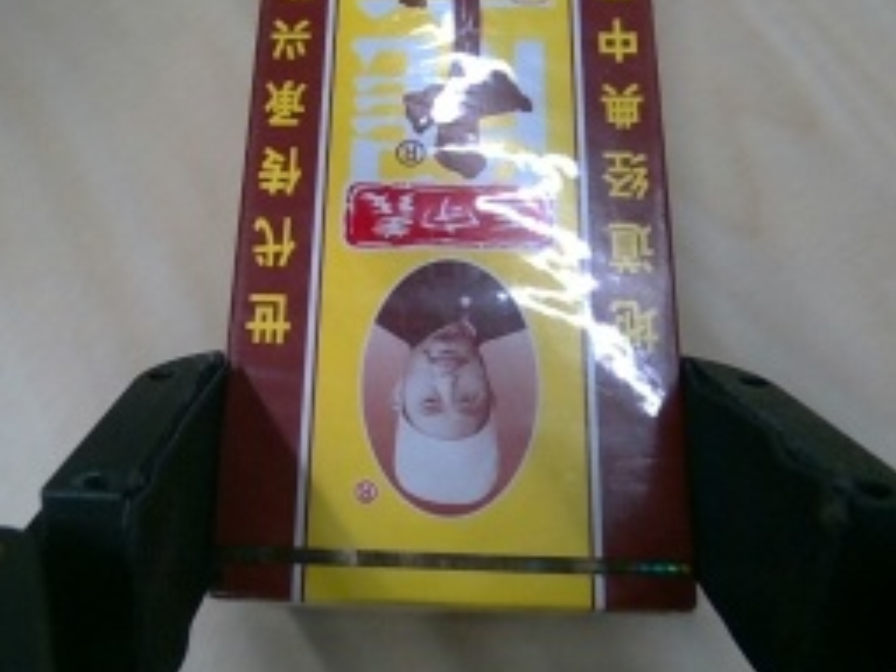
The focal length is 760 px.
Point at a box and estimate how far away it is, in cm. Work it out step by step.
Position in the image: (456, 463)
Endpoints: (239, 269), (670, 269)
Size in the image = 670 − 239 = 431 px
Real size ≈ 5.0 cm
Distance from the camera = focal length × real size ÷ size in the image = 760 × 5.0 ÷ 431 = 8.8 cm
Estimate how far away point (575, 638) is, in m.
0.112
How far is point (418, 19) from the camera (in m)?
0.098
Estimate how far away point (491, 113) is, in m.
0.094
